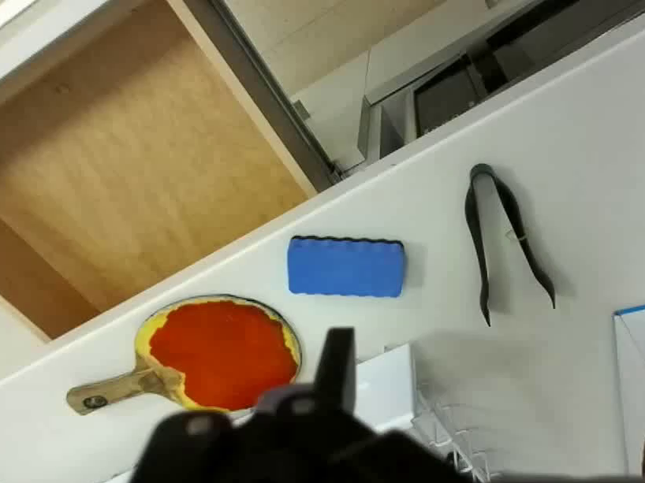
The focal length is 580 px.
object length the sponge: 11 cm
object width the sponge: 5 cm
